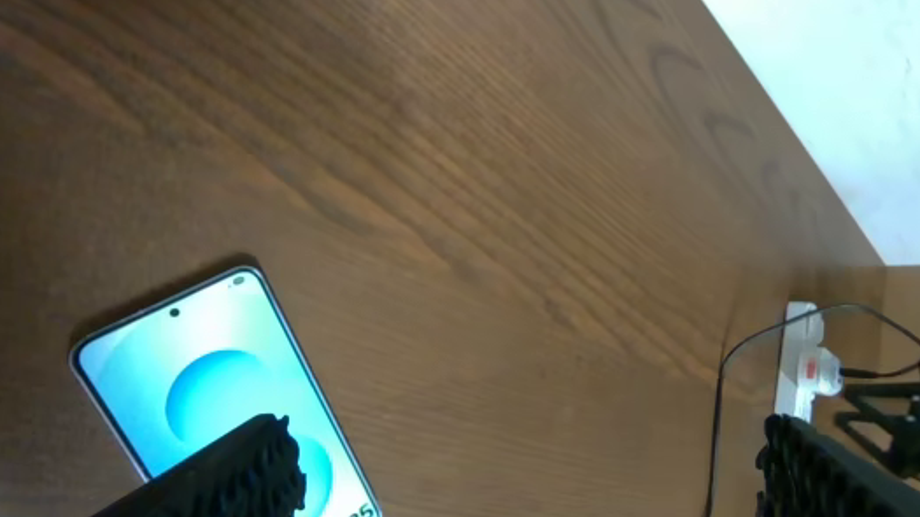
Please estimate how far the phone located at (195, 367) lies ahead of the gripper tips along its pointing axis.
That'd be 108 mm.
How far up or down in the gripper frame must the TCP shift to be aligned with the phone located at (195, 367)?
You'd move 68 mm down.
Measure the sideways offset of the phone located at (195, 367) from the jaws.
Close to 135 mm to the left.
